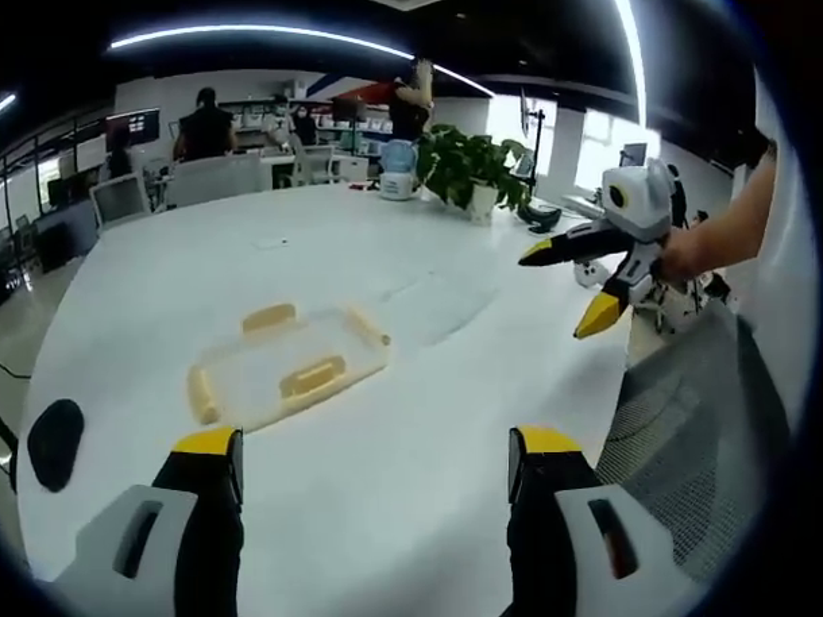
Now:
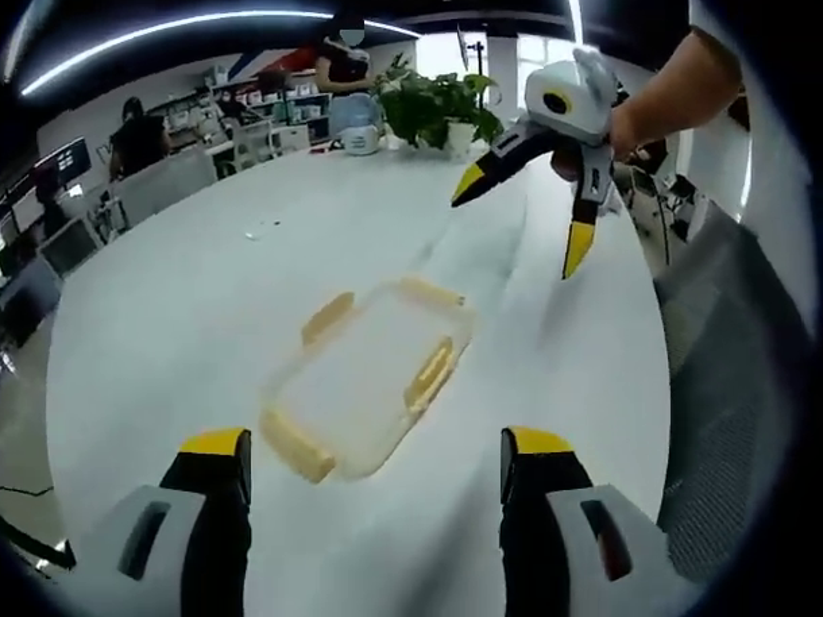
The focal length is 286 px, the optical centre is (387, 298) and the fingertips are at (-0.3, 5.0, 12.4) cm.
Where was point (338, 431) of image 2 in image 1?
[233, 397]
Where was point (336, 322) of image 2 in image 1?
[275, 325]
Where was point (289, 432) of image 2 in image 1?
[200, 384]
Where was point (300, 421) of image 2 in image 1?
[213, 382]
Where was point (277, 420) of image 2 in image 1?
[198, 374]
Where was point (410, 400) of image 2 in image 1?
[286, 391]
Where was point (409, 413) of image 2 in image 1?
[285, 401]
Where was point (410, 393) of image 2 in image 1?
[286, 385]
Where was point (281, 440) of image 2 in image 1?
[194, 388]
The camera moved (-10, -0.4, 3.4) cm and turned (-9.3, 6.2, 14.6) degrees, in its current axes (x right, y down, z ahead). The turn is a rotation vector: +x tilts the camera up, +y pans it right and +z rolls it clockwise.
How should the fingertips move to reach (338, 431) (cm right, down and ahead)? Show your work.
Same point in image 1: (233, 397)
Lens distortion: too large to triangulate
Estimated depth ≈ 18.1 cm
Right of the camera ≈ -3.4 cm
Down from the camera ≈ 9.2 cm
From the fingertips = (right, down, depth) - fingertips = (-3.4, 9.2, 18.1) - (-0.3, 5.0, 12.4) = (-3.1, 4.2, 5.7) cm
Would the fingertips close on that exact spot? no
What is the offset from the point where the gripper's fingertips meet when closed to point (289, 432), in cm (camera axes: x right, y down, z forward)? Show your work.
Same point in image 1: (200, 384)
Lens distortion: too large to triangulate
Estimated depth ≈ 16.8 cm
Right of the camera ≈ -6.5 cm
Down from the camera ≈ 9.0 cm
From the fingertips = (right, down, depth) - fingertips = (-6.5, 9.0, 16.8) - (-0.3, 5.0, 12.4) = (-6.2, 4.0, 4.4) cm
Would the fingertips close on that exact spot? no
